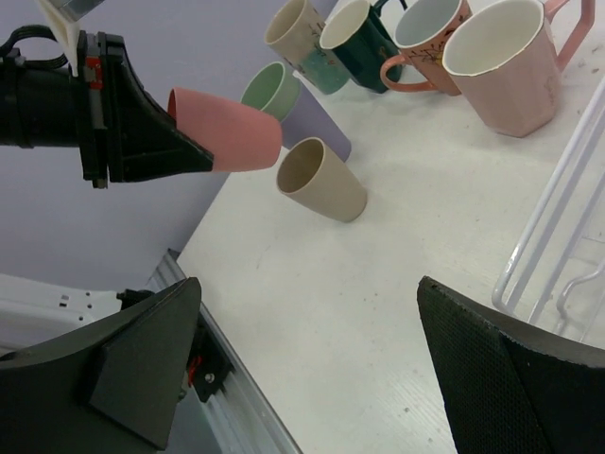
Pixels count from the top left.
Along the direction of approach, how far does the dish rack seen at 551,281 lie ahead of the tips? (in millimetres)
82mm.

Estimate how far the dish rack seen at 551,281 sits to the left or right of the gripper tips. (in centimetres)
20.0cm right.

